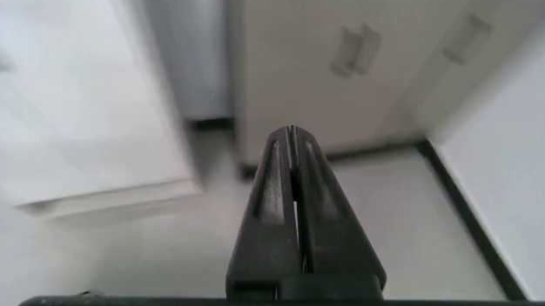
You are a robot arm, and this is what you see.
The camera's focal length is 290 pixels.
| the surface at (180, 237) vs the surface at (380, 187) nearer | the surface at (180, 237) |
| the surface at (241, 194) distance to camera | 42 inches |
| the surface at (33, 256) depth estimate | 37 inches |
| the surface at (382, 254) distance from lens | 42 inches |
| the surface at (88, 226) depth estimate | 38 inches |
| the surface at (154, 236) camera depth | 39 inches |
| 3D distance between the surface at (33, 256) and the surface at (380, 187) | 50 inches |
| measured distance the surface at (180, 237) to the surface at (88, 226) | 13 inches |
